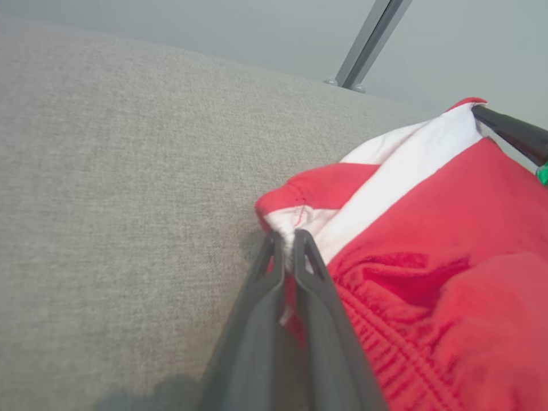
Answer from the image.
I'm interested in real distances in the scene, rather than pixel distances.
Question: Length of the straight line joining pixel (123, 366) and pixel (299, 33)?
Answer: 55.5 centimeters

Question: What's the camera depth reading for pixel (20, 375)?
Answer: 7.7 centimeters

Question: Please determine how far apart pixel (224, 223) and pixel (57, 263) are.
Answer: 6.1 centimeters

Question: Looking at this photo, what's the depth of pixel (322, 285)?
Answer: 7.9 centimeters

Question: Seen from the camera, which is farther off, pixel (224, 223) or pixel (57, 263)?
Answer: Pixel (224, 223)

